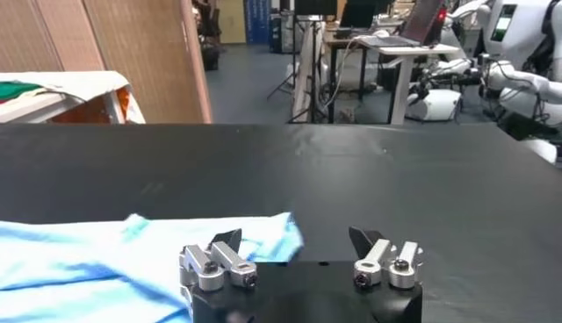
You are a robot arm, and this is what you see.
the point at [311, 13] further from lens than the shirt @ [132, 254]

Yes.

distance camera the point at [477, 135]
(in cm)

It's 54.2 cm away.

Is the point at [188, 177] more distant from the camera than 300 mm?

Yes.

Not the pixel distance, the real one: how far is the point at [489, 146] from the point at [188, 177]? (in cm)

About 51.8 cm.

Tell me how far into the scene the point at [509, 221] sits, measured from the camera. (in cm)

I'd estimate 34.2 cm.

